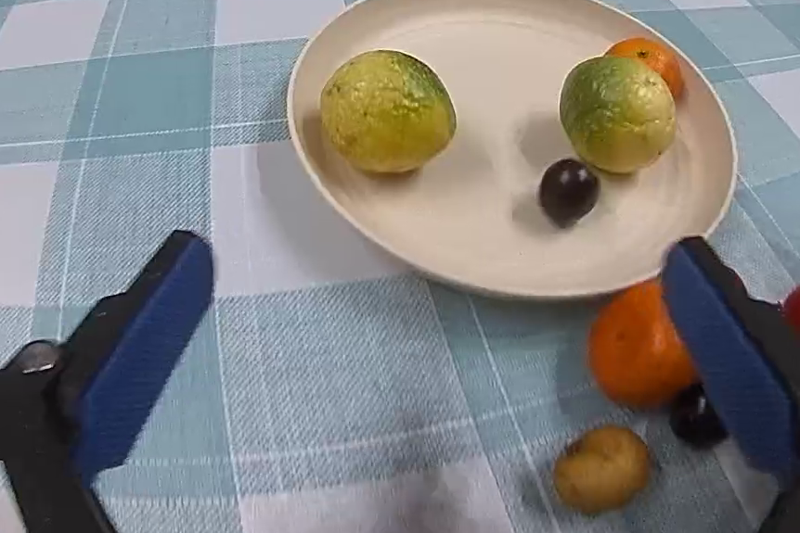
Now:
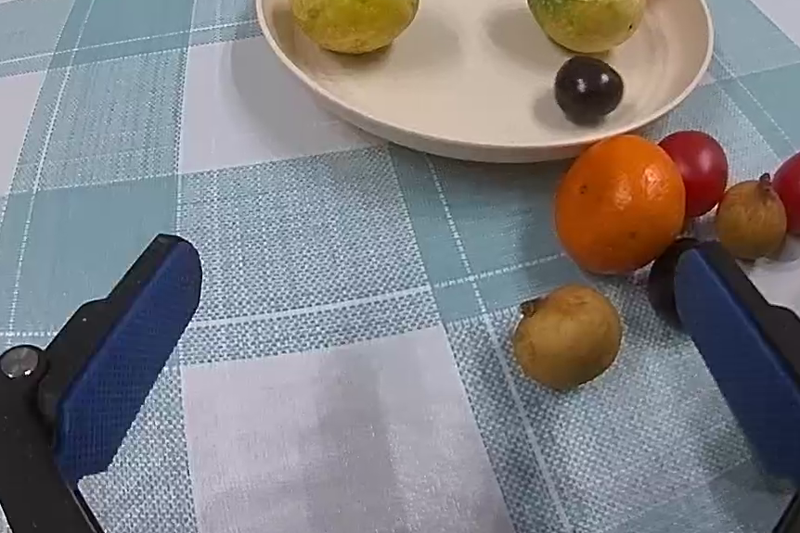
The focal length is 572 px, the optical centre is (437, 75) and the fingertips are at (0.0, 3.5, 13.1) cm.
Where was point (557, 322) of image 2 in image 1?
[596, 464]
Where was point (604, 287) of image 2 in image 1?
[634, 421]
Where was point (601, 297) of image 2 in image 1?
[634, 435]
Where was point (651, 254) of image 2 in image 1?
[678, 393]
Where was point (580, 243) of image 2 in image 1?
[616, 386]
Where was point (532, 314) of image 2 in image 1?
[572, 456]
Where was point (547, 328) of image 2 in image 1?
[586, 470]
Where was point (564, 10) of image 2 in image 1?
[599, 137]
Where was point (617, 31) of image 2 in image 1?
[648, 158]
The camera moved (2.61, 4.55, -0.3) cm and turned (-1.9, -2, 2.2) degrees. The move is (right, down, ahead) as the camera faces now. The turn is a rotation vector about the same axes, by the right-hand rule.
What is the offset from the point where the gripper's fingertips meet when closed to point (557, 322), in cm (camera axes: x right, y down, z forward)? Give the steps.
Same point in image 1: (596, 464)
Lens distortion: too large to triangulate
Depth by eye ≈ 15.0 cm
Right of the camera ≈ 3.4 cm
Down from the camera ≈ 7.0 cm
Offset = (right, down, depth) − fingertips = (3.4, 7.0, 15.0) − (0.0, 3.5, 13.1) = (3.4, 3.5, 1.9) cm
Between the fingers? no
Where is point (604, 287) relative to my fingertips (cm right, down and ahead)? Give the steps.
Same point in image 1: (634, 421)
Lens distortion: too large to triangulate
Depth by eye ≈ 18.9 cm
Right of the camera ≈ 6.0 cm
Down from the camera ≈ 7.6 cm
Offset = (right, down, depth) − fingertips = (6.0, 7.6, 18.9) − (0.0, 3.5, 13.1) = (6.0, 4.1, 5.8) cm
Between the fingers? no
